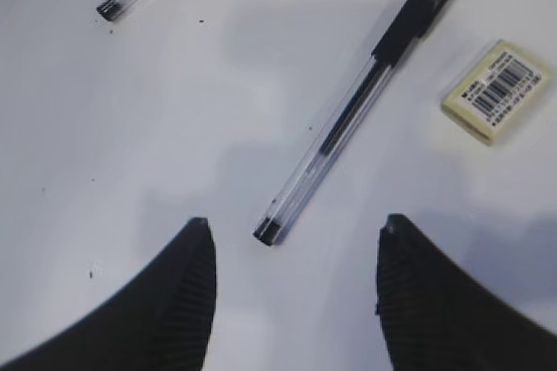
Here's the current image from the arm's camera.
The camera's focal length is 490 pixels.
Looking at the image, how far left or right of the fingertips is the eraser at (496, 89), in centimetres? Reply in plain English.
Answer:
The left/right displacement of the eraser at (496, 89) relative to the tool tip is 7.1 cm to the right.
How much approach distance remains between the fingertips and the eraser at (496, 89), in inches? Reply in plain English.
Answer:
Only counting the approach direction, the eraser at (496, 89) is forward of the fingertip plane by 2.3 in.
